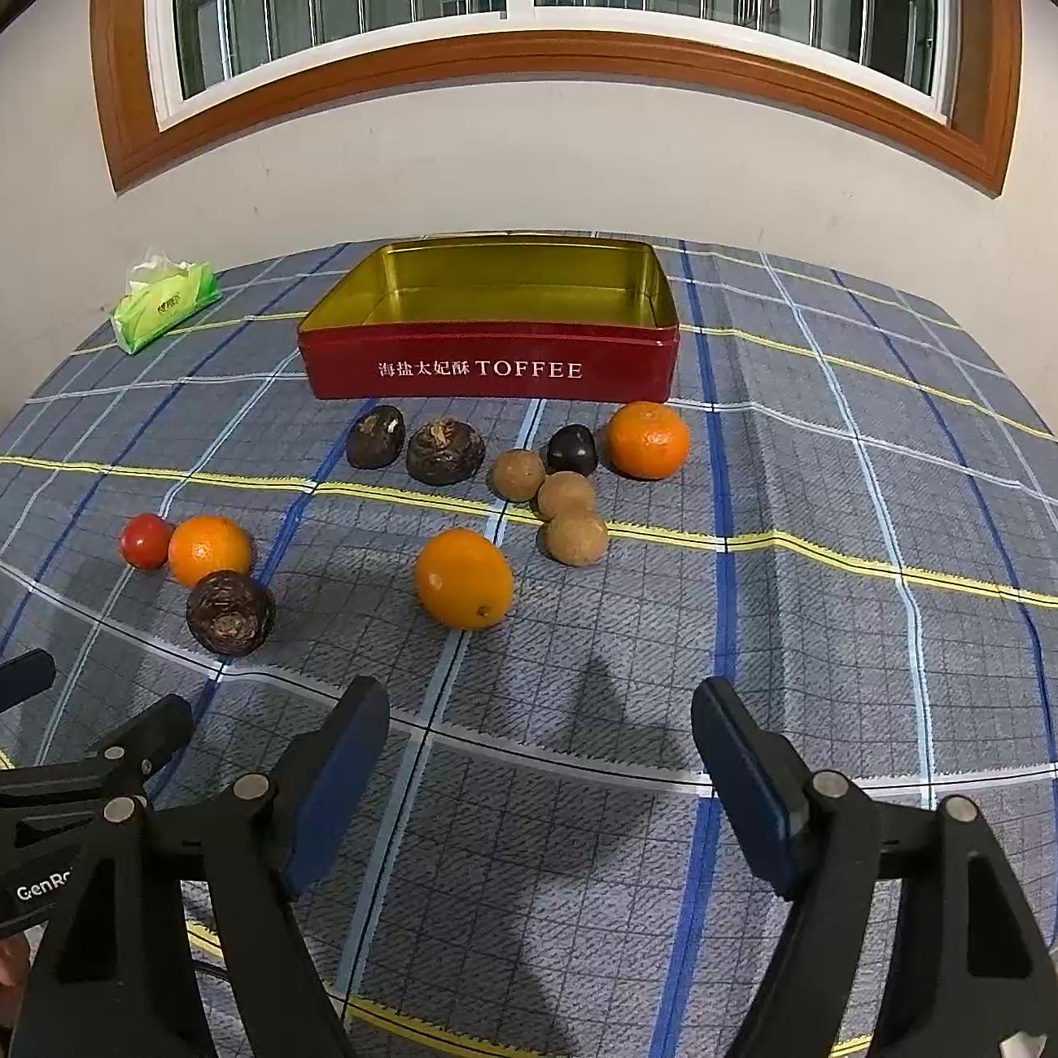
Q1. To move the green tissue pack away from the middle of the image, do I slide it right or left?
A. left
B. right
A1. A

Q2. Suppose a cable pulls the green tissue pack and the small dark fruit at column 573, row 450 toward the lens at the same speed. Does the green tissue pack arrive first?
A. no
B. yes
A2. A

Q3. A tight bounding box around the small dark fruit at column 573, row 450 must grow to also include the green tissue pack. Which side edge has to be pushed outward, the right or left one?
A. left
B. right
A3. A

